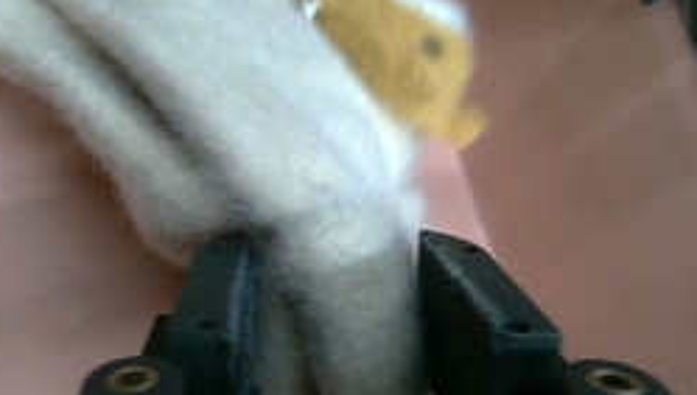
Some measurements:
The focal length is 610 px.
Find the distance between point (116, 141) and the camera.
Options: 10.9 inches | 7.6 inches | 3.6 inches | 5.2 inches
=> 3.6 inches
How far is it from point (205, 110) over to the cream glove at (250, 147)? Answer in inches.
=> 0.4 inches
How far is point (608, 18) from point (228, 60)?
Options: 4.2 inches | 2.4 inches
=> 4.2 inches
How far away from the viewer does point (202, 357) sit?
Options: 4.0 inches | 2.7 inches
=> 2.7 inches
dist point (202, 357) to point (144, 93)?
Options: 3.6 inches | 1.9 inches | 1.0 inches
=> 1.9 inches
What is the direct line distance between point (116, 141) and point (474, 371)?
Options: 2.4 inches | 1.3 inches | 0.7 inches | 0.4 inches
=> 2.4 inches
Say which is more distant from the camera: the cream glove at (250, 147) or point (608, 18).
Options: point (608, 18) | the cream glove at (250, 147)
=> point (608, 18)
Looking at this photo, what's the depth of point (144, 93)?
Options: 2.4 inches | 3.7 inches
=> 3.7 inches
